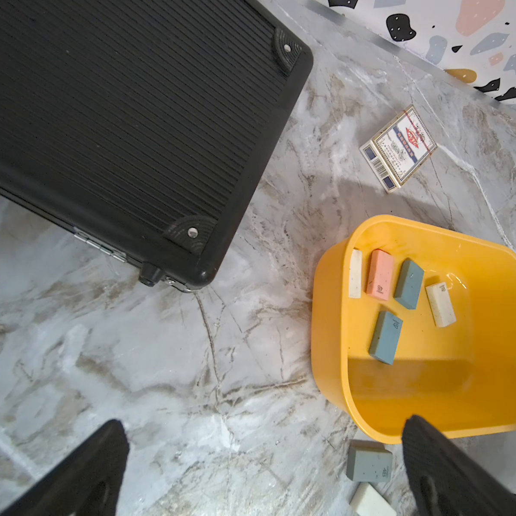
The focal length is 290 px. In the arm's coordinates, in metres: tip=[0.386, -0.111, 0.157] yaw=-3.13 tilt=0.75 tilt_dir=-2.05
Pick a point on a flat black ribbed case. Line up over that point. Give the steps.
Flat black ribbed case: pixel (79, 133)
Spot straight below the gripper: (190, 370)
Error right in the image ~ -0.076 m
Error up in the image ~ 0.133 m
Image right, in the arm's axes = (cos(yaw), sin(yaw)) = (cos(-3.13), sin(-3.13)) = (-1.000, -0.012)
Image up, in the arm's axes = (-sin(yaw), cos(yaw)) = (0.012, -1.000)
Move = error right * image right + error up * image up = -0.076 * (-1.000, -0.012) + 0.133 * (0.012, -1.000) = (0.078, -0.132) m
Target = tip + move = (0.386, -0.111) + (0.078, -0.132) = (0.464, -0.243) m
Length of the move = sqrt(0.078**2 + (-0.132)**2) = 0.153 m
Lined up before the move (within 0.02 m)? 0.153 >= 0.02, so no
